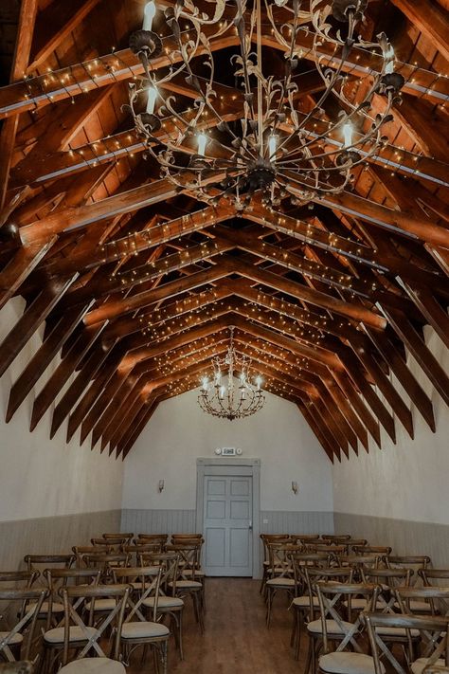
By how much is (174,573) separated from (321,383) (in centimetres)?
571

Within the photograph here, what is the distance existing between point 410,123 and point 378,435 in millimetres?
6158

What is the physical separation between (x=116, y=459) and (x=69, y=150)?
871cm

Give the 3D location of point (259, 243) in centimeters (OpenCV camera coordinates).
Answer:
(45, -122, 696)

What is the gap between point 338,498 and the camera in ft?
39.9

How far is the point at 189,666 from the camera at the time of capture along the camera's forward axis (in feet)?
18.1

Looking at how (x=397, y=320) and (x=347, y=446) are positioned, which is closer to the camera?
(x=397, y=320)

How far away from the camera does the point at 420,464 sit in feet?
25.0

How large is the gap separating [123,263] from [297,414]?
23.8 feet

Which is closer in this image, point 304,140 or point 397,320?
point 304,140

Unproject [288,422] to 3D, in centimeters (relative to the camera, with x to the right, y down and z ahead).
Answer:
(155, 207, 1305)

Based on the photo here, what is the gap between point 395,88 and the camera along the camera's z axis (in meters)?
2.74

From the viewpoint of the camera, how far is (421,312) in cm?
605

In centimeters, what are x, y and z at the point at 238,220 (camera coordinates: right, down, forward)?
(20, -170, 782)

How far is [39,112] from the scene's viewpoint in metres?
4.38

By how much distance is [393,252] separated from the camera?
5.82 metres

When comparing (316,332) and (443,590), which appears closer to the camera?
(443,590)

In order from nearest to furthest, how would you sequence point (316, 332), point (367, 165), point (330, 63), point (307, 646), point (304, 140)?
point (304, 140), point (330, 63), point (367, 165), point (307, 646), point (316, 332)

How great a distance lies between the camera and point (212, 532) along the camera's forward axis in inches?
492

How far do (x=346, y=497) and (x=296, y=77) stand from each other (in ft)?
29.7

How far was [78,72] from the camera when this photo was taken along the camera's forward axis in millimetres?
3715

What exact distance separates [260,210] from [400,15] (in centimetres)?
233

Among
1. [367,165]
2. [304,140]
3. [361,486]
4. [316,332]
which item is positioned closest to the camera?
[304,140]
